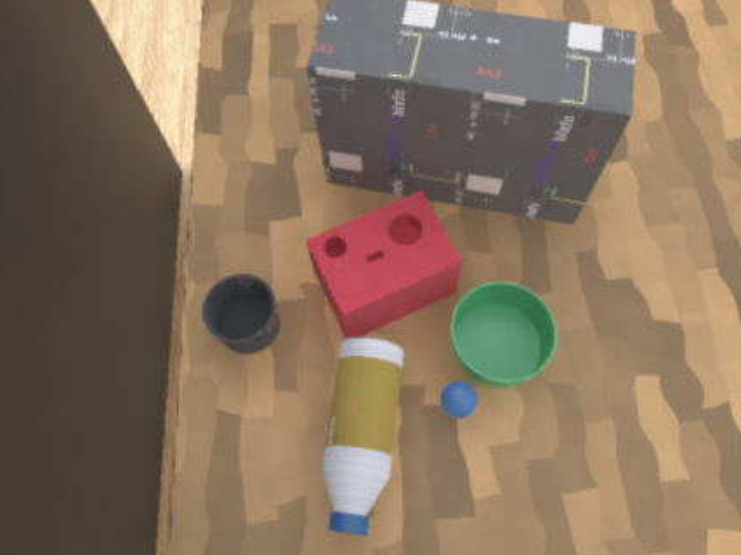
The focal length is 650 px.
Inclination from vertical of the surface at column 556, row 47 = 90 deg
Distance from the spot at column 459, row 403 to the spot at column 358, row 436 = 8.9 centimeters
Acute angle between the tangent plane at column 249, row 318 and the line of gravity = 90 deg
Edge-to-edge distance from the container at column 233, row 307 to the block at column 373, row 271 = 4.2 centimeters
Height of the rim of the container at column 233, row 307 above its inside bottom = 4.0 centimeters
